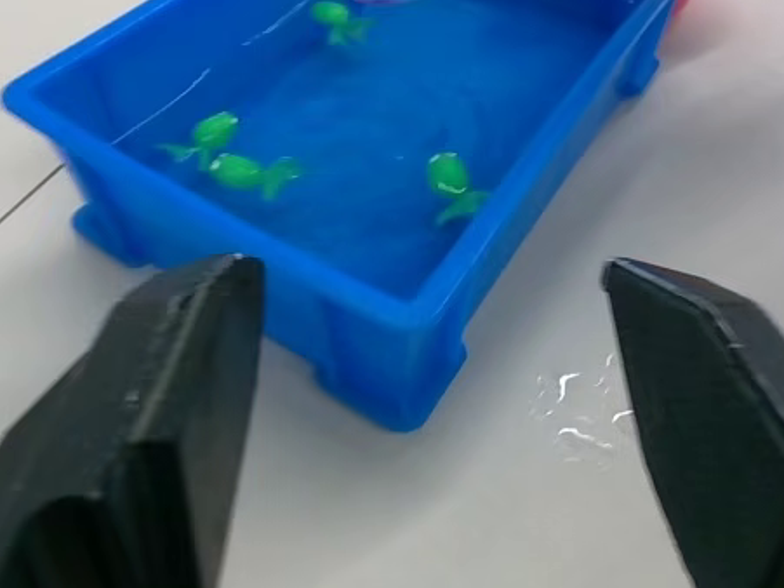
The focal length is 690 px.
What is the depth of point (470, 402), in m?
0.226
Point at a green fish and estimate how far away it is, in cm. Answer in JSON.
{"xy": [334, 14], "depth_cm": 33.7}
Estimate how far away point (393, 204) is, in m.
0.277
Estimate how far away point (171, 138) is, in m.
0.289
